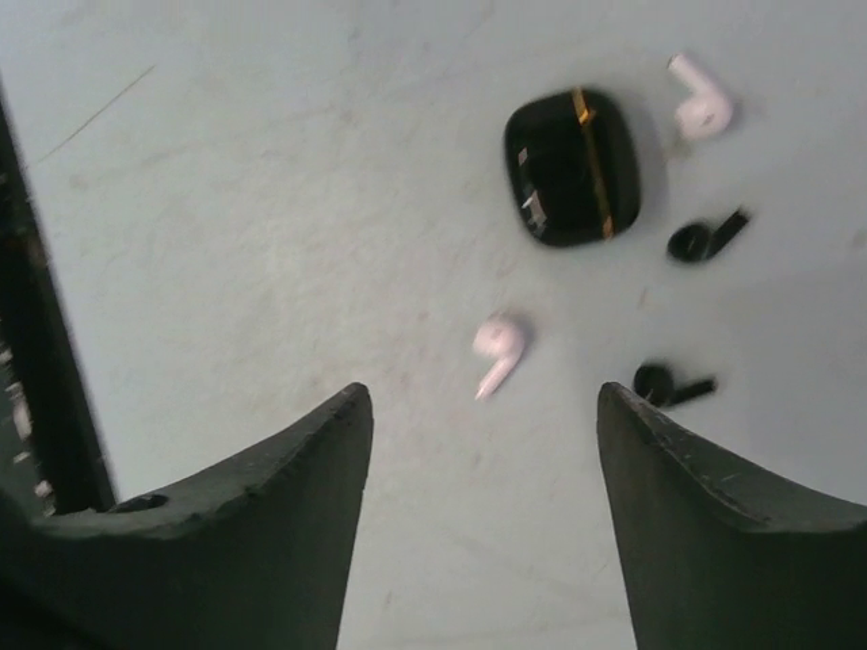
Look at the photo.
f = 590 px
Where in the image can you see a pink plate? Not in this picture.
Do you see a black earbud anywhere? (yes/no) Yes.
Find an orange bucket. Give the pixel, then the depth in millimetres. Not in view.
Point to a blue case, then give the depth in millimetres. No blue case visible.
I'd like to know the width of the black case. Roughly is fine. 43 mm.
